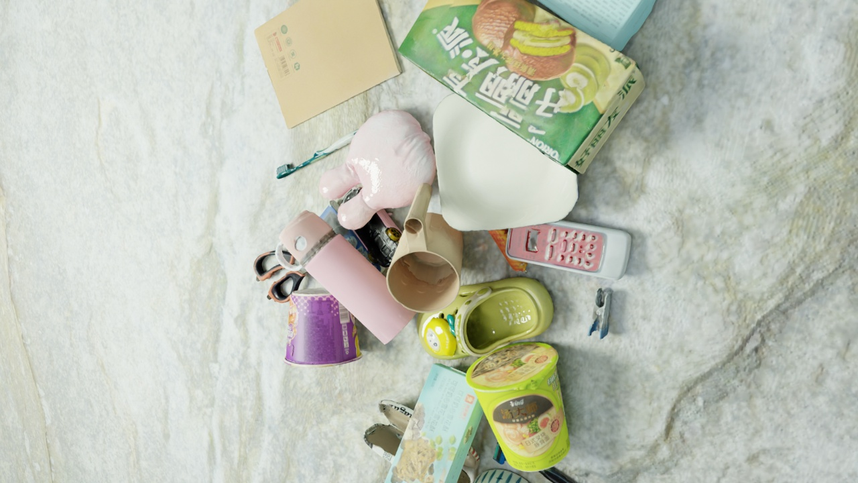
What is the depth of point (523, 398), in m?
0.68
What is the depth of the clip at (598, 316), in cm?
69.6
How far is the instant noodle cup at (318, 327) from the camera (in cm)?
86.9
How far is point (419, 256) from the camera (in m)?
0.69
